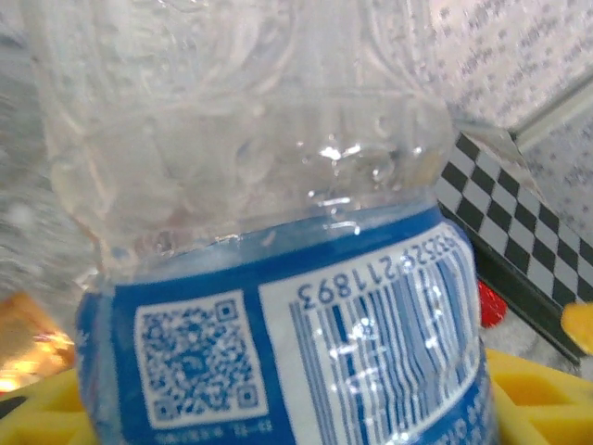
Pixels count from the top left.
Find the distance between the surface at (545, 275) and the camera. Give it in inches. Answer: 17.9 inches
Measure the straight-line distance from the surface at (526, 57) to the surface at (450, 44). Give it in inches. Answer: 6.1 inches
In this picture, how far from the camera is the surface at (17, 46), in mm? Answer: 353 millimeters
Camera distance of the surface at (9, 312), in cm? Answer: 20.2 centimeters
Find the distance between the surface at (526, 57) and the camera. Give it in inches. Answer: 21.9 inches
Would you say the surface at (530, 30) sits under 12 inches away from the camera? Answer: no
